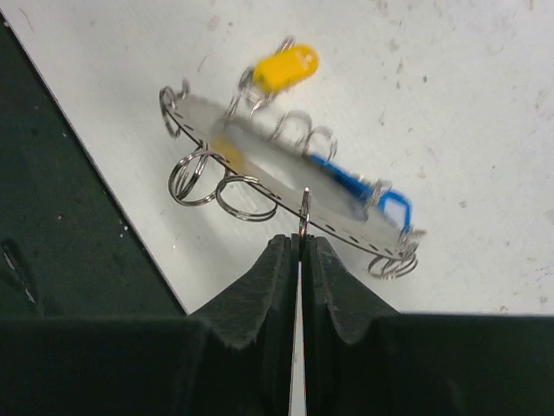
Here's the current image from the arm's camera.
**For a two-finger grasp, how wide is the yellow-tagged key at <284, 69>?**
23 mm

